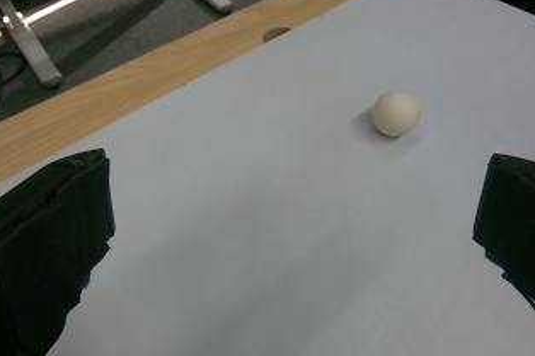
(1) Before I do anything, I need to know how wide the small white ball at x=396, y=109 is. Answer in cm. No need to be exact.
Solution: Best guess: 4 centimeters.
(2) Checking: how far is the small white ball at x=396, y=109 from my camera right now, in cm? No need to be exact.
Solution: 31 centimeters or so.
